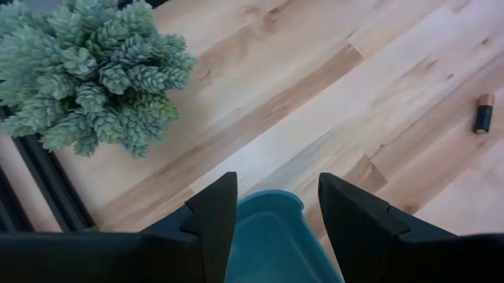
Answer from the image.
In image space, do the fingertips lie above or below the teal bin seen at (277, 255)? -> above
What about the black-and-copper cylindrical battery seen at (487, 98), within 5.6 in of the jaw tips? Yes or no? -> no
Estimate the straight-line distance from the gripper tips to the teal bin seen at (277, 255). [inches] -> 7.4 in
